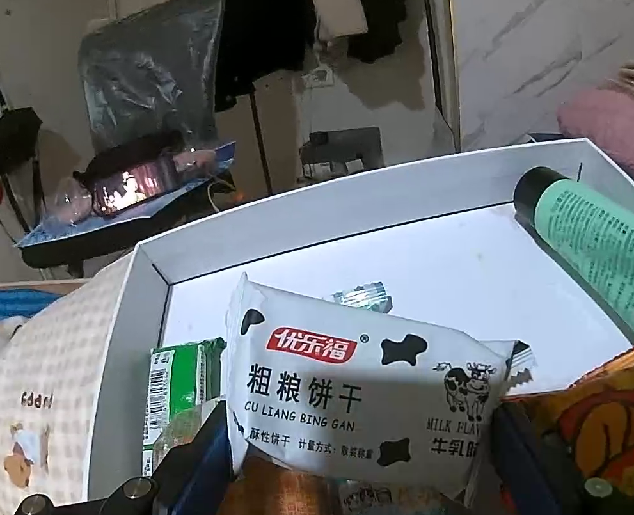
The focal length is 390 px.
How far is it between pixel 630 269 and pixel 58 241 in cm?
82.6

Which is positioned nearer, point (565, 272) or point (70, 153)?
point (565, 272)

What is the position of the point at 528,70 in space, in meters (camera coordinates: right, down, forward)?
(0.543, -0.526, 0.862)

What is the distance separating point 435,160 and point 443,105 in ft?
3.882

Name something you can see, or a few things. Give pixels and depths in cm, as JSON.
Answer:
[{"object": "white cardboard box", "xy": [313, 215], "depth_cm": 20.4}]

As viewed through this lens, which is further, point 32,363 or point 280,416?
point 32,363

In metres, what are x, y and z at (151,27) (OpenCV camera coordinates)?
(-0.466, -0.632, 0.872)

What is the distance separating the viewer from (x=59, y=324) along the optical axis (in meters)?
0.254

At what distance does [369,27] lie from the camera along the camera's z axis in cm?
103.9

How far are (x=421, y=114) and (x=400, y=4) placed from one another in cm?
51.3

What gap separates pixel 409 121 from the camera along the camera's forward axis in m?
1.471

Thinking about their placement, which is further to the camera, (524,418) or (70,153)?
(70,153)

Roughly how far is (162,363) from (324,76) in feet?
5.088

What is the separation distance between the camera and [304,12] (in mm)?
1177

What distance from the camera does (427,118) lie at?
144.1 centimetres

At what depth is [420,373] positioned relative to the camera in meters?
0.095

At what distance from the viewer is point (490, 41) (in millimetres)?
858

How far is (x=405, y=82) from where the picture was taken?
1.397m
